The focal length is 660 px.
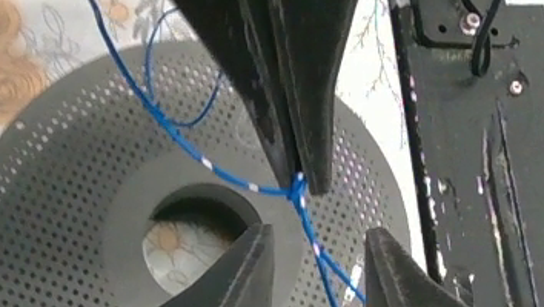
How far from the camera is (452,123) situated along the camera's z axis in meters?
0.42

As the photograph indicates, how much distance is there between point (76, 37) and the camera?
0.39m

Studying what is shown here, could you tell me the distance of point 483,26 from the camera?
39.7cm

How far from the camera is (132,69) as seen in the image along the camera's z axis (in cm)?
31.7

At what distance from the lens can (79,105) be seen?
306 millimetres

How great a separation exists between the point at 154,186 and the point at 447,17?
24.3cm

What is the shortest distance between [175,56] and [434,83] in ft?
0.61

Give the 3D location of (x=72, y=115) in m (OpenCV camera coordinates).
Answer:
(-0.088, -0.017, 0.304)

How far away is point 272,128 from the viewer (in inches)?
6.21

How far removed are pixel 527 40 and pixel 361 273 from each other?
0.24 metres

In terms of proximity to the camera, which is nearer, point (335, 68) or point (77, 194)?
point (335, 68)

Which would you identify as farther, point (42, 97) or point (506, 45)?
point (506, 45)

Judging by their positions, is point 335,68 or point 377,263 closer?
point 377,263

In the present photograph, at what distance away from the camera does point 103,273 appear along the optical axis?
0.944ft

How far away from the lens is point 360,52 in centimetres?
42.7

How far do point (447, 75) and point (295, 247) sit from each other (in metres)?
0.19

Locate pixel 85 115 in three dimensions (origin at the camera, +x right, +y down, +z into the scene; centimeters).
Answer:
(-8.3, -1.7, 30.5)
